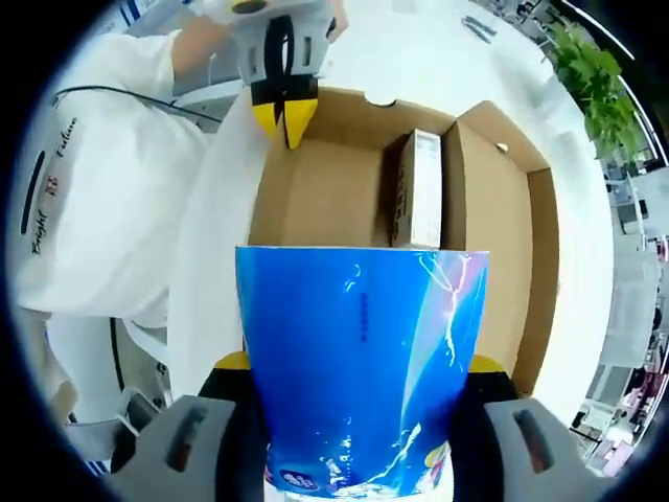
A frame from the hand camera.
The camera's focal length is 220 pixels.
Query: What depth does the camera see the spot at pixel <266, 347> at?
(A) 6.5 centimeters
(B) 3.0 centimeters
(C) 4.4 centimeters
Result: A
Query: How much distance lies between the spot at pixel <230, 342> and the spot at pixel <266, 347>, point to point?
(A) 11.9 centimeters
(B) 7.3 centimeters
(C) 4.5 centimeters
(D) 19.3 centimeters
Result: D
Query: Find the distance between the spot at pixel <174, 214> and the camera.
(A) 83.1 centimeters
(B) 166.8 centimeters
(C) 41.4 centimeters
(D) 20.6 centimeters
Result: D
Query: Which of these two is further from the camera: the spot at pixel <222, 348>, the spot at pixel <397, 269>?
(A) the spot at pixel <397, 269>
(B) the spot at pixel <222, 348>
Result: B
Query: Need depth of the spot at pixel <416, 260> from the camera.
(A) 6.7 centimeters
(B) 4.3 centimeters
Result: A
